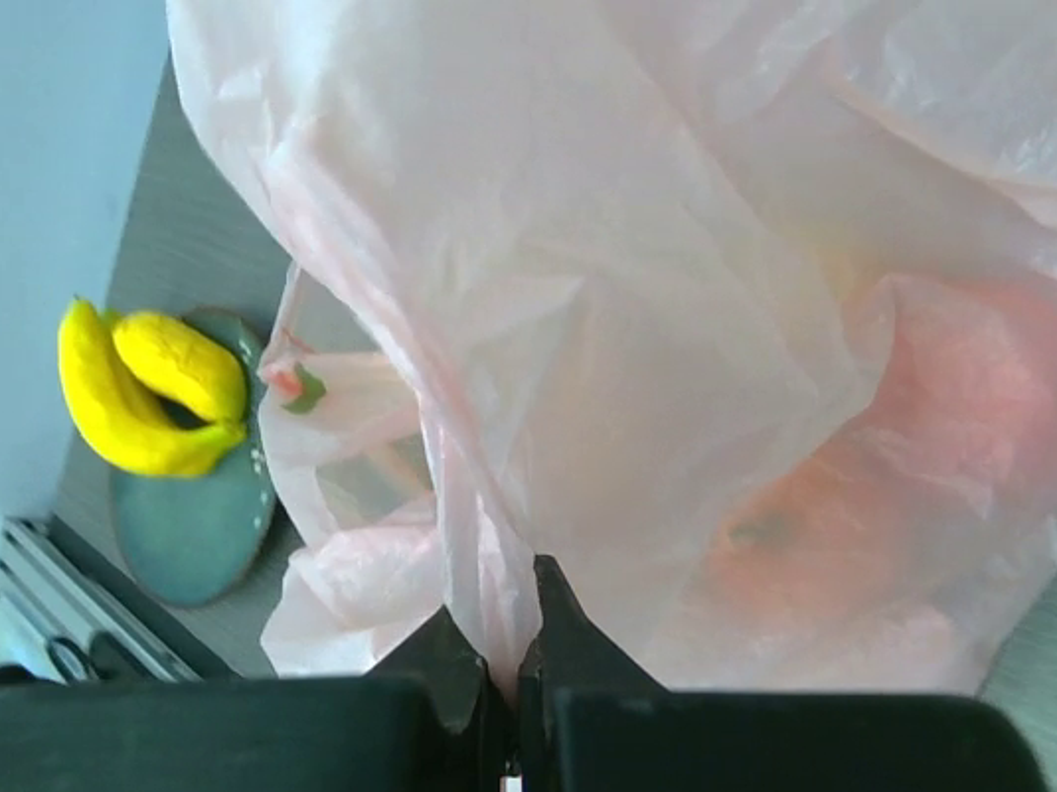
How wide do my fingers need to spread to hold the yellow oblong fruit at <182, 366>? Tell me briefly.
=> I'd estimate 48 millimeters.
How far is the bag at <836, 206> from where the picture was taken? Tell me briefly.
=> It's roughly 269 millimeters from the lens.
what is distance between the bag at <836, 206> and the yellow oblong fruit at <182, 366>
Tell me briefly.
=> The distance is about 414 millimeters.
